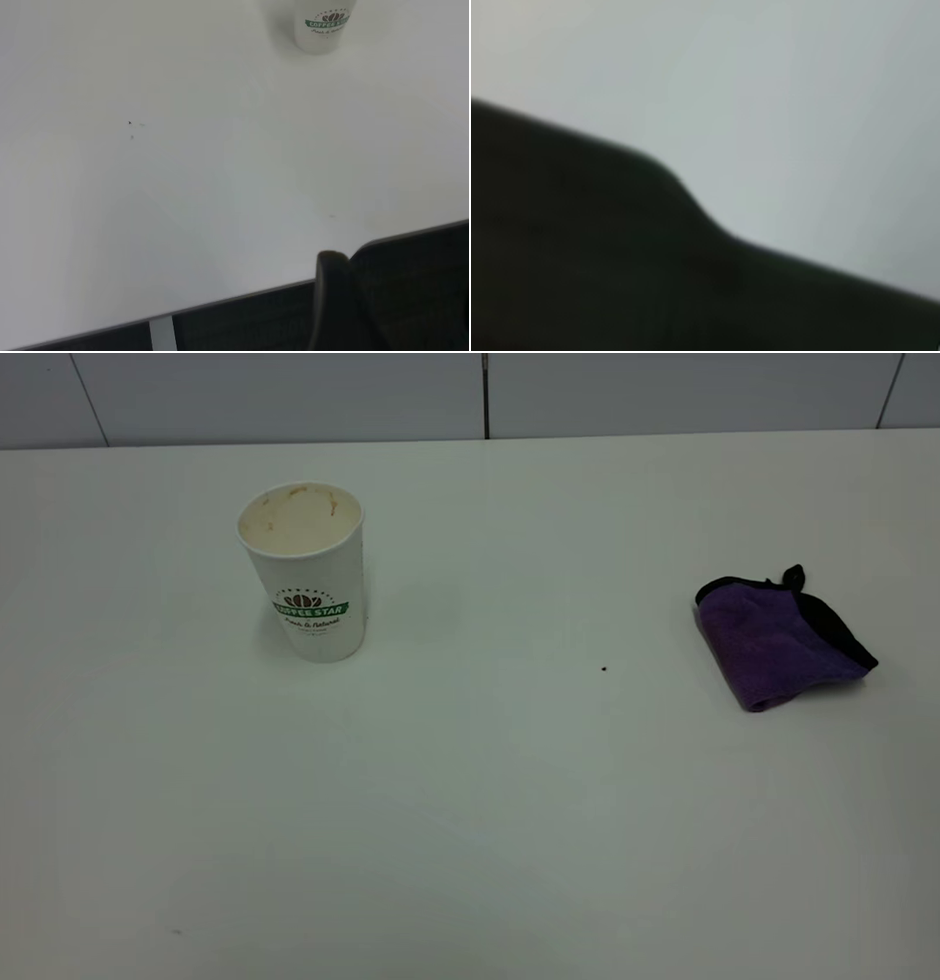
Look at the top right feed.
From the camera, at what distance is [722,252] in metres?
1.364

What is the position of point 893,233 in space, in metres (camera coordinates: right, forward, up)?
(0.086, 0.451, -0.026)

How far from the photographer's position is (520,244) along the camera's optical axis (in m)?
1.390

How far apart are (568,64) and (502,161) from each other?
37.80 inches

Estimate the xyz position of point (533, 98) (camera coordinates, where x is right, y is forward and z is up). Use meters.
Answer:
(-0.079, 0.467, 0.035)

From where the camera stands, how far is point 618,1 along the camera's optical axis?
1.545ft

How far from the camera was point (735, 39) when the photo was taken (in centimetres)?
46.6

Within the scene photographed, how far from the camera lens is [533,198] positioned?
4.579 ft

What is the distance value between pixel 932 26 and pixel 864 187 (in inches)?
3.17

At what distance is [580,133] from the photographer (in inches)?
18.37

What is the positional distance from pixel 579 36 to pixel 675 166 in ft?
0.247

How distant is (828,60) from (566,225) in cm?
96.7

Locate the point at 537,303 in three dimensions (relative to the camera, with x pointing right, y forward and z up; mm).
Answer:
(-235, 1379, -179)

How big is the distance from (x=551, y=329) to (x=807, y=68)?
3.225ft

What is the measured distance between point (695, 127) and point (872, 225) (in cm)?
9.3

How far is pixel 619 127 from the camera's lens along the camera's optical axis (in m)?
0.463

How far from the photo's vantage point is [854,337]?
52.39 inches

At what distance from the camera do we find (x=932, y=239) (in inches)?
17.73
